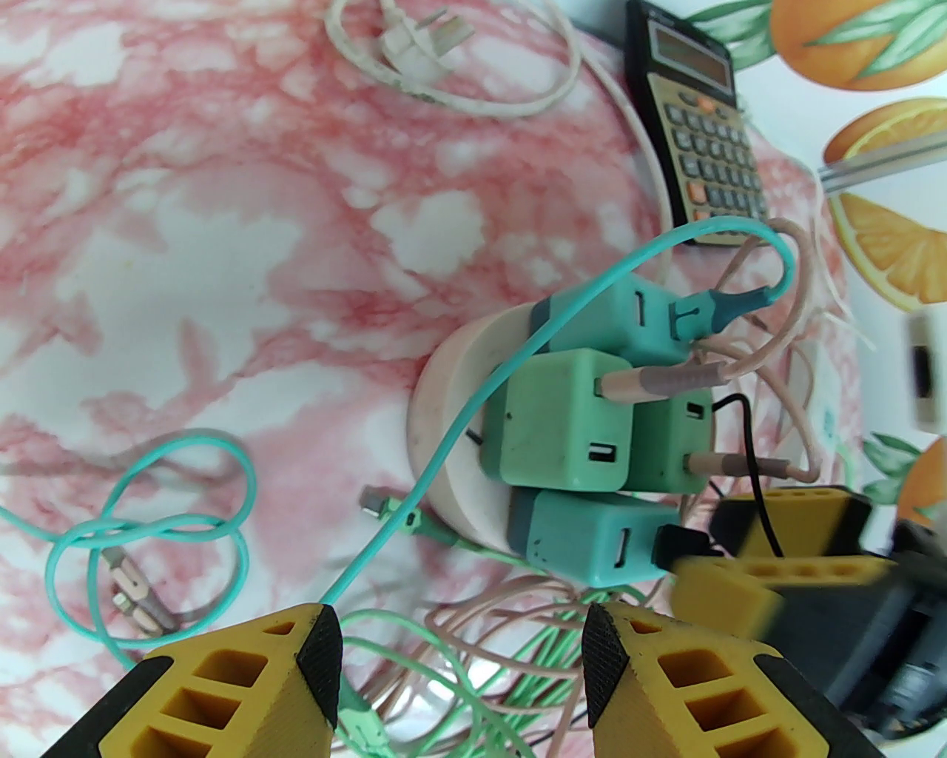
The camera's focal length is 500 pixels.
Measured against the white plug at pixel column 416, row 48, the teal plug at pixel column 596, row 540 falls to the right in the image.
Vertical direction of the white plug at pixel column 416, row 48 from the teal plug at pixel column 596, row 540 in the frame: up
